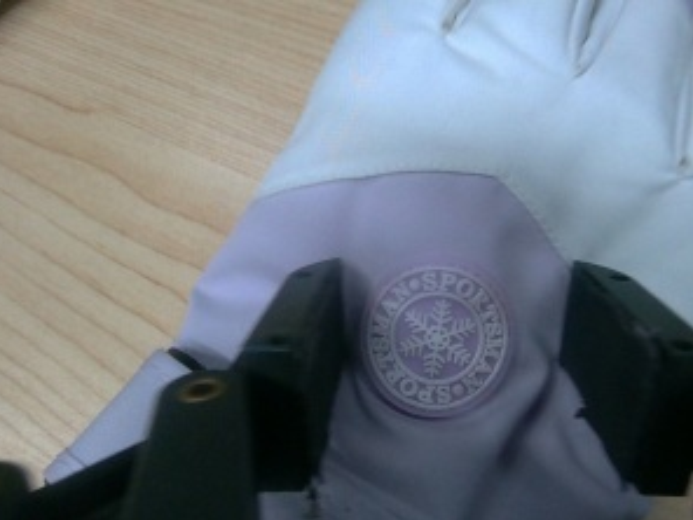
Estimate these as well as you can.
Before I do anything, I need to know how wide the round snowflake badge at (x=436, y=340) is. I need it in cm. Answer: 2.7
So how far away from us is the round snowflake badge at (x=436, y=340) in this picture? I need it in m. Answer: 0.097
